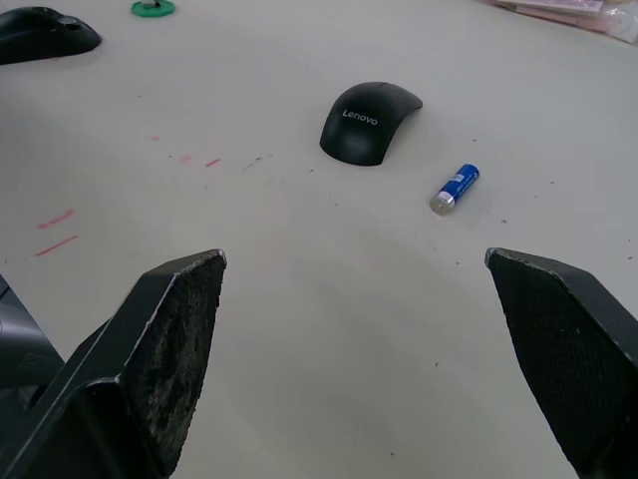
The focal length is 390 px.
* **3D dist point 301,142 to the glossy black mouse cover at pixel 370,121:** 5 centimeters.
* **3D dist point 507,276 to point 481,202:** 17 centimeters.
* **3D dist point 357,228 to point 389,186:** 5 centimeters.
